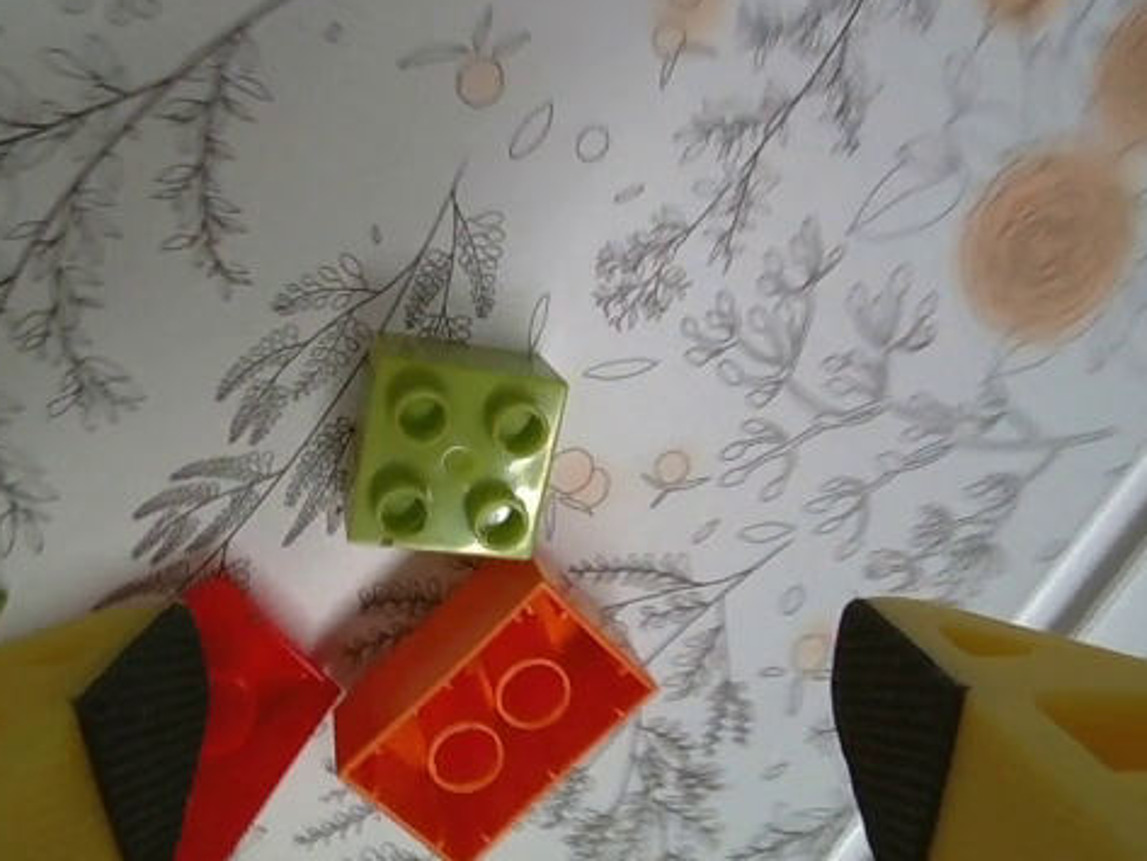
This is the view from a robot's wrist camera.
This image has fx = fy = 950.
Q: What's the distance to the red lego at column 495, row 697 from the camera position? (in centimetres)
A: ~15.9 cm
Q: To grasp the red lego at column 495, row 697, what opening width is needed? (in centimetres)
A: ~4.6 cm
